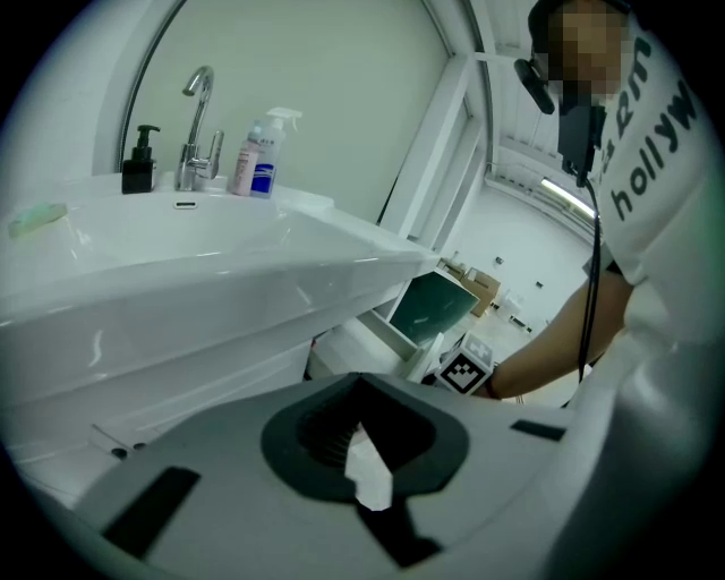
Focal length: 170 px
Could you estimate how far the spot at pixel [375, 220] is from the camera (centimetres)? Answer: 135.9cm
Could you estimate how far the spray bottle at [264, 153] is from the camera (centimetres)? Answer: 32.0cm
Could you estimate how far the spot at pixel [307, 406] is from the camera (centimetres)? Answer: 6.6cm
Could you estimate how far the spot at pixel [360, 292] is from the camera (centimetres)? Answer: 17.8cm
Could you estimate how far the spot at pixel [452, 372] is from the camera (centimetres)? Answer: 22.4cm
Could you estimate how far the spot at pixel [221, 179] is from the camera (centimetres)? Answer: 32.7cm
